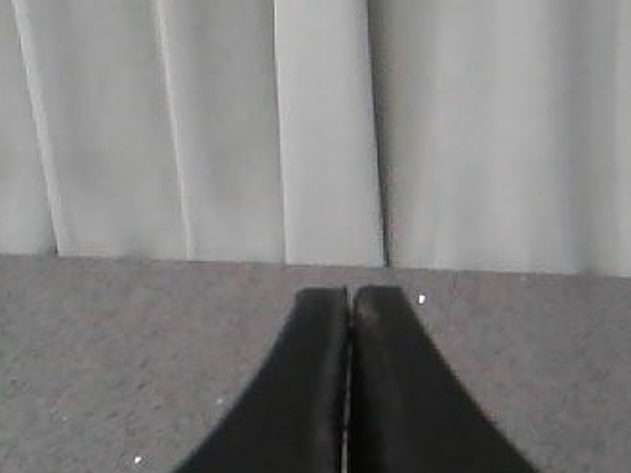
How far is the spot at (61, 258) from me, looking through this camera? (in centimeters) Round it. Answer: 92 centimeters
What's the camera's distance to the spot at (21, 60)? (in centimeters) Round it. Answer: 85 centimeters
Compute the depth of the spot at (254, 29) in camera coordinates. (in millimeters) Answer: 787 millimeters
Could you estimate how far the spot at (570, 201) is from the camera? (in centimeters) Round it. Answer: 79 centimeters
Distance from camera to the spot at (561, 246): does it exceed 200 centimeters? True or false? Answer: False
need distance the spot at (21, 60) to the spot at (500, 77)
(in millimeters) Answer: 427 millimeters
